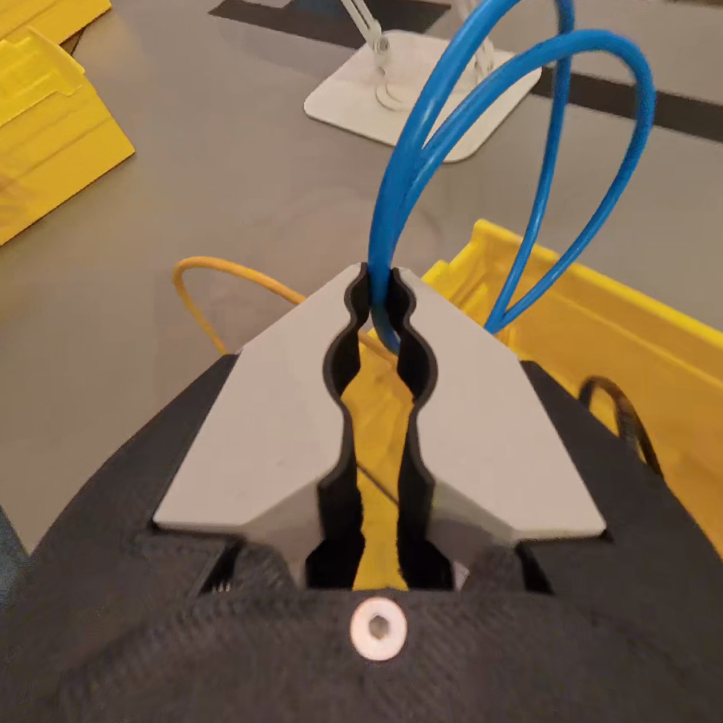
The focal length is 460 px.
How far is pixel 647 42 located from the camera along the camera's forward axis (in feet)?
1.356

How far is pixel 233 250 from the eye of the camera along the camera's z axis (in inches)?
17.04

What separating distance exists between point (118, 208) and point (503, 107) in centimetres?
42.6

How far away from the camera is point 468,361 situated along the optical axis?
0.093 metres

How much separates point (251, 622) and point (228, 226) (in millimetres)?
444

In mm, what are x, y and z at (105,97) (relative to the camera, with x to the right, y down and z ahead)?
(-364, -384, 631)

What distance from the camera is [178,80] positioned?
0.604m

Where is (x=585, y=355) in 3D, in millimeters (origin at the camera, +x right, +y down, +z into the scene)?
(131, -6, 263)

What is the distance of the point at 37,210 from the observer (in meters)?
0.520

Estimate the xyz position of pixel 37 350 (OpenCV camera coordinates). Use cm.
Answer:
(-30.0, -1.6, 44.0)

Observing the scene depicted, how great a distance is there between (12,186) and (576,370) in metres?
0.579

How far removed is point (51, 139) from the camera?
47.7cm

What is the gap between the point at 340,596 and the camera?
0.184 ft

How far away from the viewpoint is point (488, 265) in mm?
244

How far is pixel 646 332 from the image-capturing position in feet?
0.700
